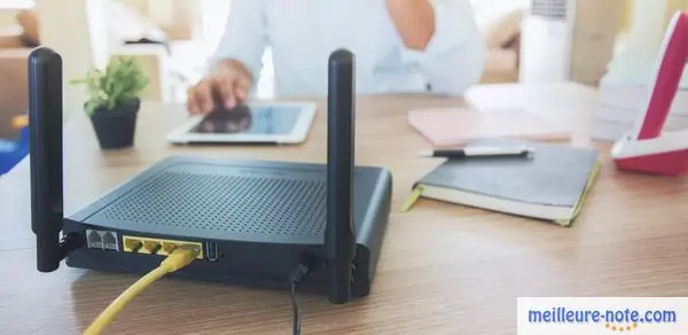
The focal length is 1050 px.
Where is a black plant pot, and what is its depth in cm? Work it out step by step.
Position in the image: (116, 125)
Opposite edges: (99, 143), (140, 101)
Size in the image = √((140 − 99)² + (143 − 101)²) = 59 px
Real size ≈ 7.3 cm
Distance from the camera = focal length × real size / size in the image = 1050 × 7.3 / 59 = 129.9 cm
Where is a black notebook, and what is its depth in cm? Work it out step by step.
Position in the image: (517, 181)
Opposite edges: (416, 186), (595, 177)
Size in the image = √((595 − 416)² + (186 − 177)²) = 179 px
Real size ≈ 18.8 cm
Distance from the camera = focal length × real size / size in the image = 1050 × 18.8 / 179 = 110.3 cm
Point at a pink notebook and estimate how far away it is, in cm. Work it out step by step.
Position in the image: (482, 125)
Opposite edges: (408, 122), (569, 132)
Size in the image = √((569 − 408)² + (132 − 122)²) = 161 px
Real size ≈ 21.1 cm
Distance from the camera = focal length × real size / size in the image = 1050 × 21.1 / 161 = 137.6 cm
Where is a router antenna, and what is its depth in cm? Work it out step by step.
Position in the image: (341, 176)
Opposite edges: (338, 302), (341, 49)
Size in the image = √((341 − 338)² + (302 − 49)²) = 253 px
Real size ≈ 19.6 cm
Distance from the camera = focal length × real size / size in the image = 1050 × 19.6 / 253 = 81.3 cm
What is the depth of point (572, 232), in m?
1.014
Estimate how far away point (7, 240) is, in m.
1.005
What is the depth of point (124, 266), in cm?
92.2
